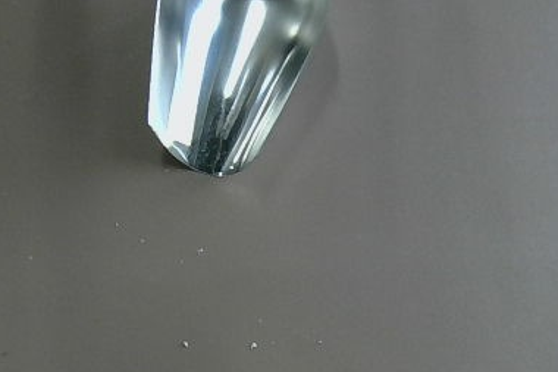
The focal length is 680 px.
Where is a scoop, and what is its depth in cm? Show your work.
Position in the image: (228, 46)
Opposite edges: (152, 36), (307, 59)
Span in pixels = √((307 − 152)² + (59 − 36)²) = 157 px
Physical span ≈ 8.9 cm
Distance from the camera = focal length × physical span / span in pixels = 680 × 8.9 / 157 = 38.5 cm
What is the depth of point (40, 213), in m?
0.406
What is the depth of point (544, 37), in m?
0.410
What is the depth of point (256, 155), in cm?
39.5
